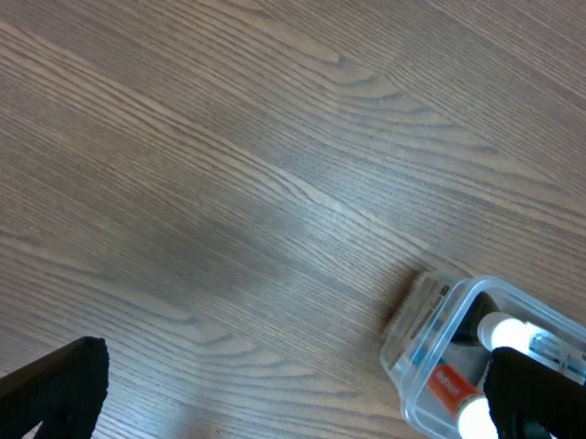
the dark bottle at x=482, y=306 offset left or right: right: 15.3 cm
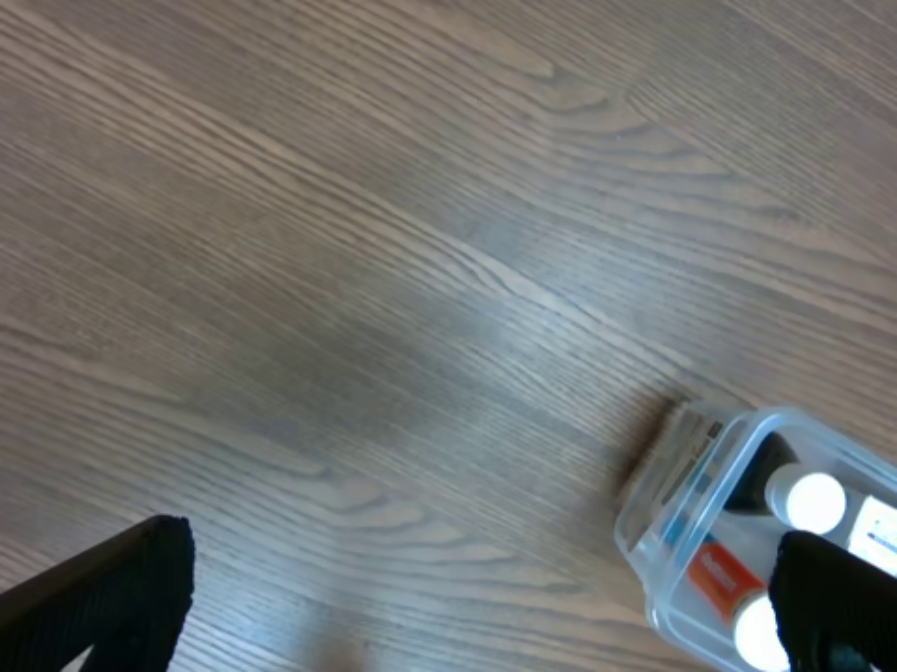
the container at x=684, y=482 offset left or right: right: 11.3 cm
